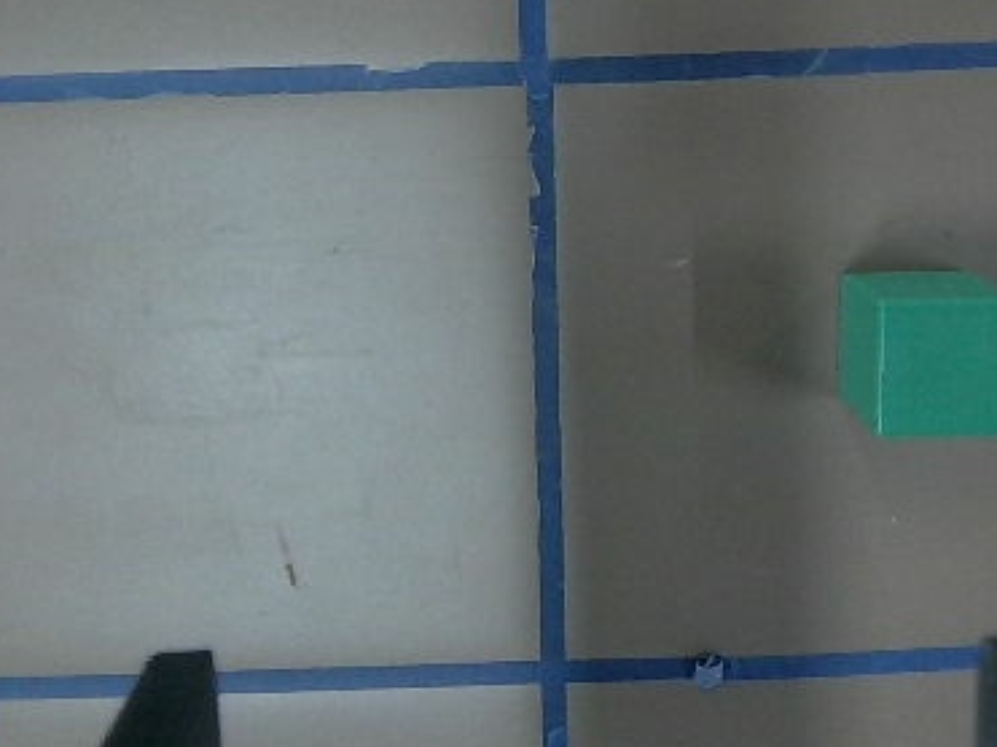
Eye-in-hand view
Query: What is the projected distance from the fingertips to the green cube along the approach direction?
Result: About 26.7 cm
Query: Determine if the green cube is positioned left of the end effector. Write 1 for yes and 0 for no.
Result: 0
